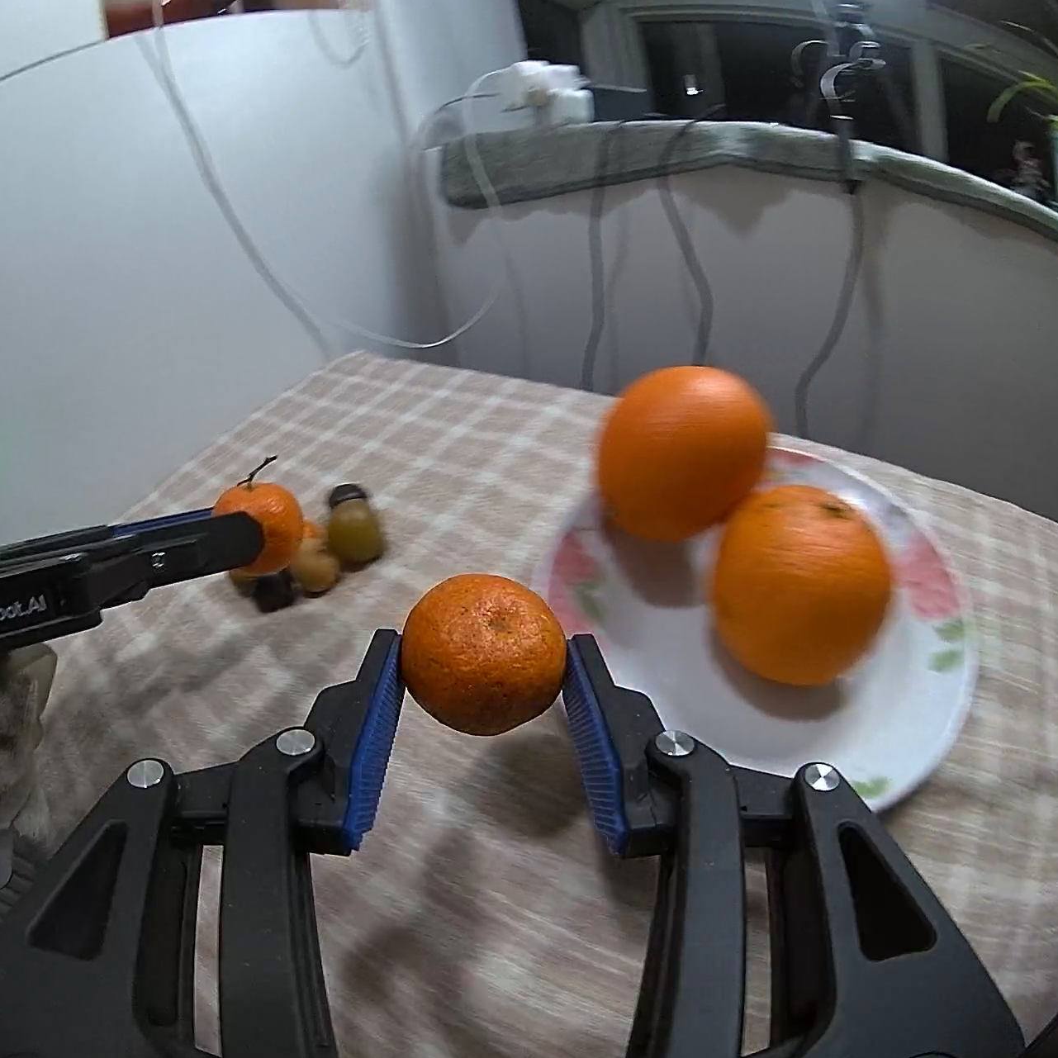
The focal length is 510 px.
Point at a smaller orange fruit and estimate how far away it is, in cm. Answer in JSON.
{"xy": [481, 642], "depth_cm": 10.5}
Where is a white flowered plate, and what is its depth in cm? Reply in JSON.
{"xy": [885, 724], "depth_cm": 12.1}
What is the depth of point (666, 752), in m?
0.07
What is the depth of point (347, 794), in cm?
7.0
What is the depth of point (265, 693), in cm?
20.2
